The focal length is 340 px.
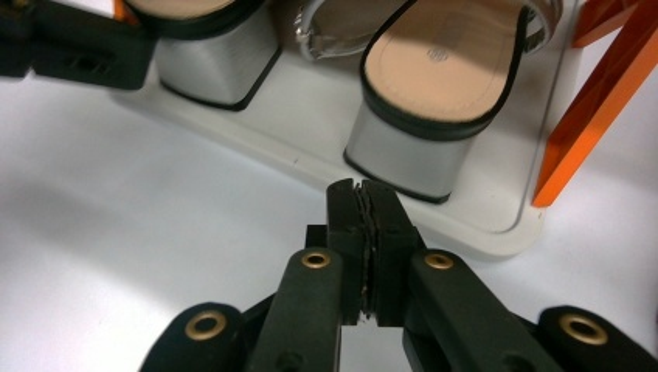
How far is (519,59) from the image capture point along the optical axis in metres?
0.119

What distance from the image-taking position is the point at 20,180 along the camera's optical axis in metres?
0.163

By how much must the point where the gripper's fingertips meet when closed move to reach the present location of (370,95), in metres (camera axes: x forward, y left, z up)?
(0.000, -0.005, 0.037)

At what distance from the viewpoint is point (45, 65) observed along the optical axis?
0.386 feet

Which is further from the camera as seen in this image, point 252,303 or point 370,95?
point 252,303

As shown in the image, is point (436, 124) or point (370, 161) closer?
point (436, 124)

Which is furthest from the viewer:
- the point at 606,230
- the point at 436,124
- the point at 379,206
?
the point at 606,230

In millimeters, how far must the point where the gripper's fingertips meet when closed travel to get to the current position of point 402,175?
36

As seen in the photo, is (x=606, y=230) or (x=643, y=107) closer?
(x=606, y=230)

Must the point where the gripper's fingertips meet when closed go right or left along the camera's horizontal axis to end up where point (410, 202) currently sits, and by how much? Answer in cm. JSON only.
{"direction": "right", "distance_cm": 2.7}

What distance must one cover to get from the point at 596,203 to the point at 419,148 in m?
0.103

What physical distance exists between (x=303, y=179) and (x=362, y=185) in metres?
0.071

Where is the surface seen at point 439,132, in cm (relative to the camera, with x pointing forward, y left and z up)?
(10.7, -3.5, 1.7)

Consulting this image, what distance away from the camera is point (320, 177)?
6.01 inches

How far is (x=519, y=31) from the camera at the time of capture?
0.125 m

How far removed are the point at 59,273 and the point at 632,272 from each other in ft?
0.810

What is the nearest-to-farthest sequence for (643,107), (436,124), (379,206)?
(379,206) → (436,124) → (643,107)

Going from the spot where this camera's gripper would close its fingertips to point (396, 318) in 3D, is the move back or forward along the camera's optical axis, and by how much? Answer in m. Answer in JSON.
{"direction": "back", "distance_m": 0.035}

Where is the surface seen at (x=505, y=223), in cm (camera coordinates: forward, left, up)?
(14.4, -7.6, -1.7)

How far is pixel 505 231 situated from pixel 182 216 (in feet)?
0.468

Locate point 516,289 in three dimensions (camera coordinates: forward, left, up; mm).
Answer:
(141, -79, -44)

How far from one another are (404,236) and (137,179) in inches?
5.66

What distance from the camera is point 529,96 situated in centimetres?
17.6

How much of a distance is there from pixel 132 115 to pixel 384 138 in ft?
0.454

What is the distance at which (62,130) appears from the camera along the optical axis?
0.176m

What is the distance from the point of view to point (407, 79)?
0.371 ft

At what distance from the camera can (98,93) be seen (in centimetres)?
18.7
